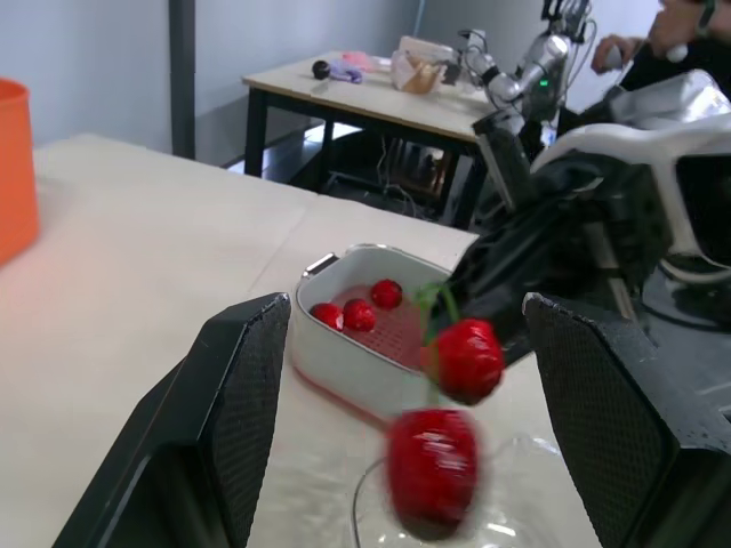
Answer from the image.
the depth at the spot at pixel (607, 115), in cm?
19 centimetres

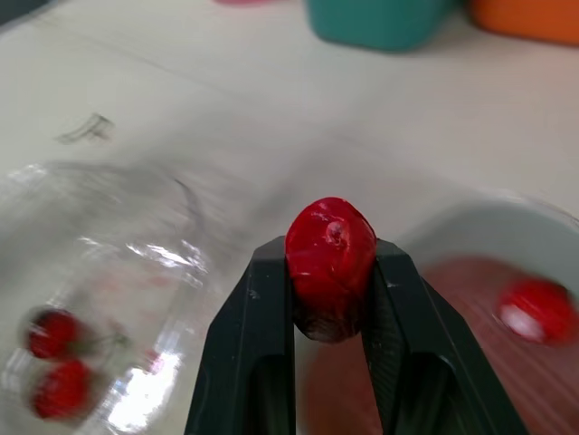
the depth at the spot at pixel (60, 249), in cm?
30 centimetres

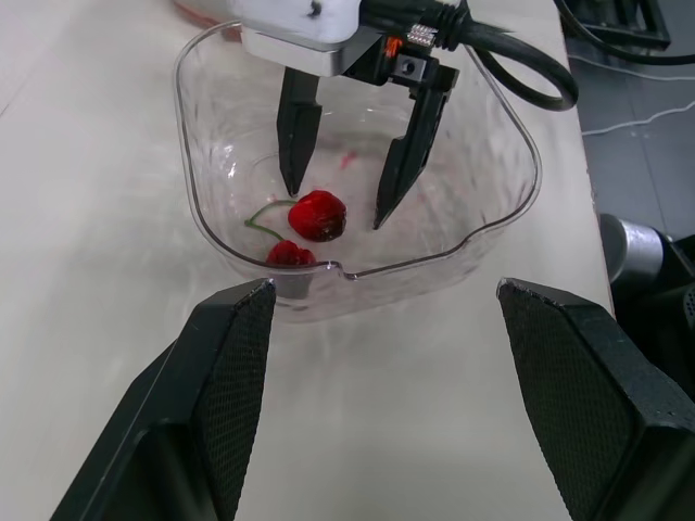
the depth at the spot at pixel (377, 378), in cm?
22 centimetres

